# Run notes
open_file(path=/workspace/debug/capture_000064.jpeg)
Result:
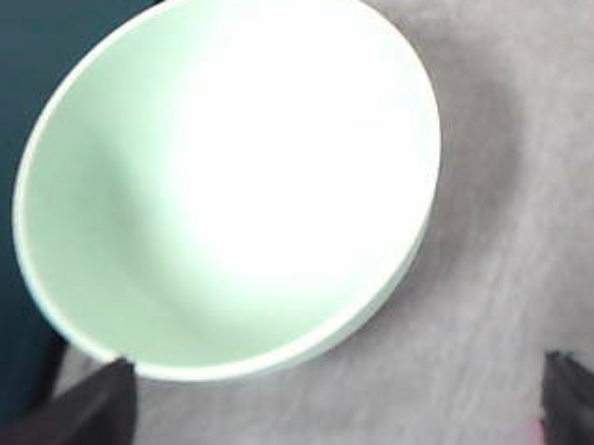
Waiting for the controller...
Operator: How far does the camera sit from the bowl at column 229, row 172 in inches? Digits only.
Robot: 12.7
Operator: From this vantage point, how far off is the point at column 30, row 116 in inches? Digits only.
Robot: 14.0
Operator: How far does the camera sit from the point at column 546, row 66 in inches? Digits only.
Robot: 11.8
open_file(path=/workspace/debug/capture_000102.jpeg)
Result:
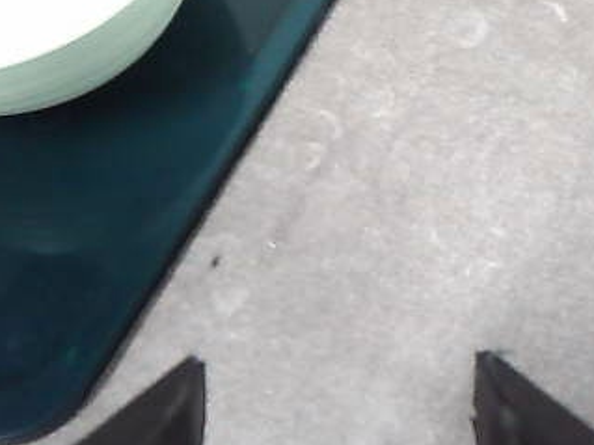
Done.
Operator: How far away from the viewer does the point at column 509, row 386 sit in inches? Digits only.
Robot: 4.5
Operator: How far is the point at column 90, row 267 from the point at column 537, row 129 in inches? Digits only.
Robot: 5.7
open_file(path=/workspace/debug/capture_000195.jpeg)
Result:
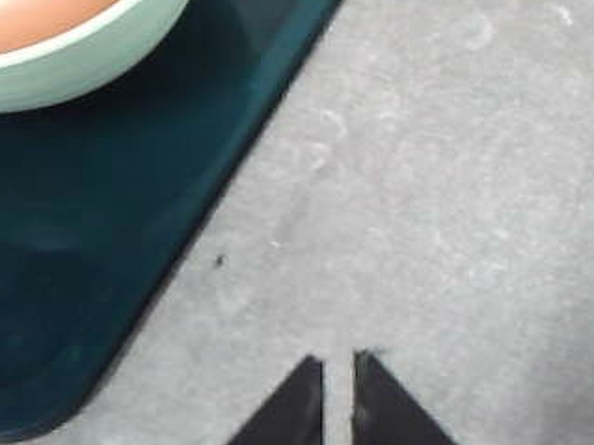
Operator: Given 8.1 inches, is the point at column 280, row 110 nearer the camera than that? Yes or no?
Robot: No
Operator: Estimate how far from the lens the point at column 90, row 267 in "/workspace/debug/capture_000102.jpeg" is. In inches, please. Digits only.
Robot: 10.0
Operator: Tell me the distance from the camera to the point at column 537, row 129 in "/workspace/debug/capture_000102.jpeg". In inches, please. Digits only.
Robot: 10.5
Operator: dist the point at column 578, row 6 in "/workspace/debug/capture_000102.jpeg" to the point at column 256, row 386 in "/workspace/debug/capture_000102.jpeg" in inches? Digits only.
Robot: 6.6
